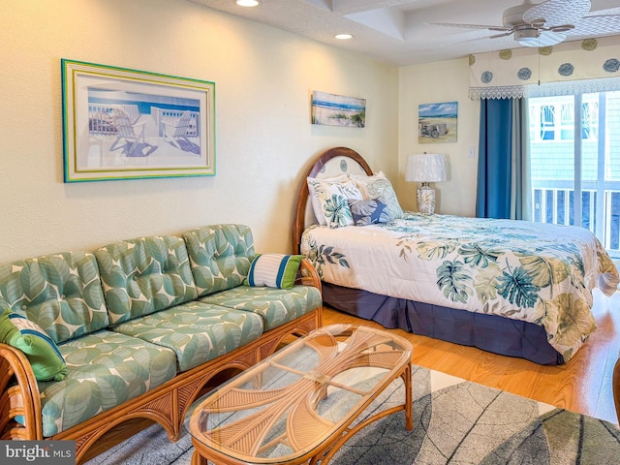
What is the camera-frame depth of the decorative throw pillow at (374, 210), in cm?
420.3
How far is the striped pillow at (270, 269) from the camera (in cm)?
321.1
